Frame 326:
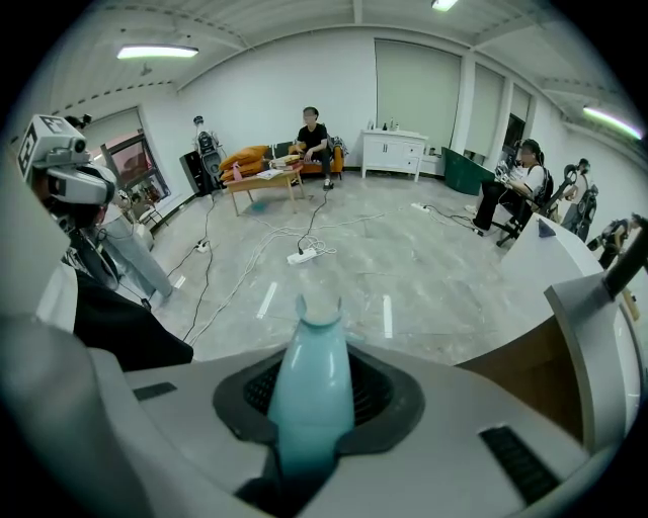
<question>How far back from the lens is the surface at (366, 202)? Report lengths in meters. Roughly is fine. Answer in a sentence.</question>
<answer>The depth is 1.7 m.</answer>
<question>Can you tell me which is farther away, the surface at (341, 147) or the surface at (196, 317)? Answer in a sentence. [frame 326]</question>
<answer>The more distant is the surface at (341, 147).</answer>
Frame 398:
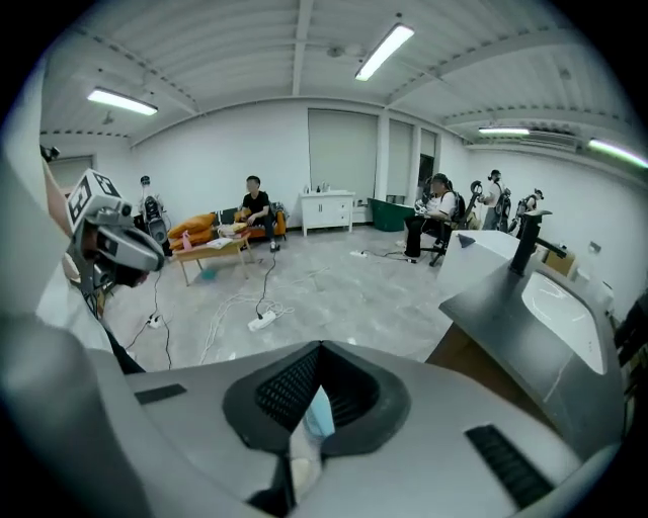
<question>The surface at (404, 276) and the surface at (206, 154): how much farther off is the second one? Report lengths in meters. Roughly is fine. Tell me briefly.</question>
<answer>Close to 0.5 m.</answer>
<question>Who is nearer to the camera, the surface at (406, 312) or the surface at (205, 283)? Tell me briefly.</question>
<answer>Looks like the surface at (406, 312).</answer>
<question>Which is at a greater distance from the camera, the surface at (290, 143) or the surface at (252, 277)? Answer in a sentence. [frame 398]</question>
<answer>It's the surface at (290, 143).</answer>
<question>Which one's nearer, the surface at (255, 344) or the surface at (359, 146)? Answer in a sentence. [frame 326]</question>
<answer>The surface at (255, 344) is the nearer one.</answer>
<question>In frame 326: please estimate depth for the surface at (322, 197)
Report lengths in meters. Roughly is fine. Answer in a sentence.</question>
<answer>It's about 1.9 m away.</answer>
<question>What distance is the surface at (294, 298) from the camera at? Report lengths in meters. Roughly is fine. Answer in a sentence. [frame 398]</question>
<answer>The surface at (294, 298) sits about 1.3 m away.</answer>
